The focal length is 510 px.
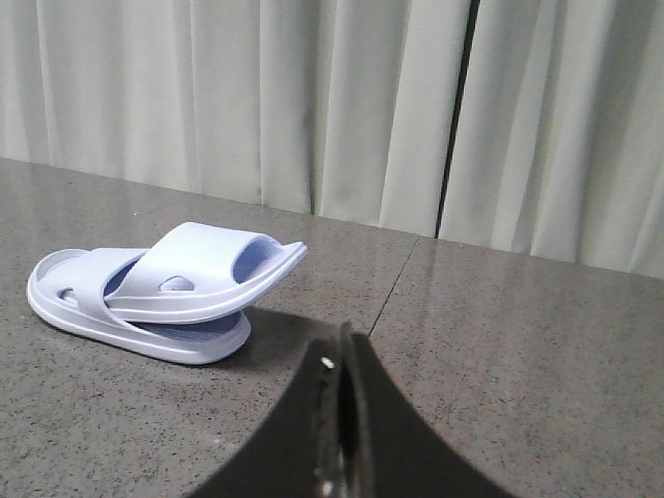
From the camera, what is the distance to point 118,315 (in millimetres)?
435

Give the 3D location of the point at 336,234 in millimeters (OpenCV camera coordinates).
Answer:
(11, -3, 741)

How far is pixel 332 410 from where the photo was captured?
87 millimetres

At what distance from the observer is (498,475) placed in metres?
0.343

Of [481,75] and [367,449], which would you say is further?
[481,75]

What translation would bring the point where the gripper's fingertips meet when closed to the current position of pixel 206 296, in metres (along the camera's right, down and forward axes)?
(-0.097, 0.014, 0.280)

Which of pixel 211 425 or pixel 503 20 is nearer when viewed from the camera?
pixel 211 425

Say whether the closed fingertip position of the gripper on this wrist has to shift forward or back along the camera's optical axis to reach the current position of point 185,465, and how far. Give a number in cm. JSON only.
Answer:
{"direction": "forward", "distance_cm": 21.5}

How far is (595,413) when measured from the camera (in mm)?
411

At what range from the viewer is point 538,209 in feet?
2.345

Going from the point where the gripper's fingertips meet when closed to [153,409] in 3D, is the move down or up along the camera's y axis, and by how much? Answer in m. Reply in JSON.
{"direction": "down", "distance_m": 0.094}

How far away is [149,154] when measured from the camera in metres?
0.893

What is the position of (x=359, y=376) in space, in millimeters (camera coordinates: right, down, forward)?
(6, 25, 92)

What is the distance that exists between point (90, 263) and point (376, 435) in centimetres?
46.5

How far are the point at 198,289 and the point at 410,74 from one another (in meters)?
0.457

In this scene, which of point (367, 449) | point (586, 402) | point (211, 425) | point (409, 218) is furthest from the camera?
point (409, 218)

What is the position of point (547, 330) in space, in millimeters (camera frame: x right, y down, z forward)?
(225, 96, 530)

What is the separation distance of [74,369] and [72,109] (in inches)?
25.54

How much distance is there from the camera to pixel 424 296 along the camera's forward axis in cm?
58.2

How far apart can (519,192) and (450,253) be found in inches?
4.99

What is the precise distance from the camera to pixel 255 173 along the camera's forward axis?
832mm

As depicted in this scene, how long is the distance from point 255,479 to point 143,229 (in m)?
0.689

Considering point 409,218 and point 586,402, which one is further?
point 409,218

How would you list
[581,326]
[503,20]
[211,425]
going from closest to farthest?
1. [211,425]
2. [581,326]
3. [503,20]

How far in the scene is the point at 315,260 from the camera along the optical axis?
0.649 m

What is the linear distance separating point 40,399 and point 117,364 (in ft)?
0.200

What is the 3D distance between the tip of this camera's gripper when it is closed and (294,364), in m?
0.334
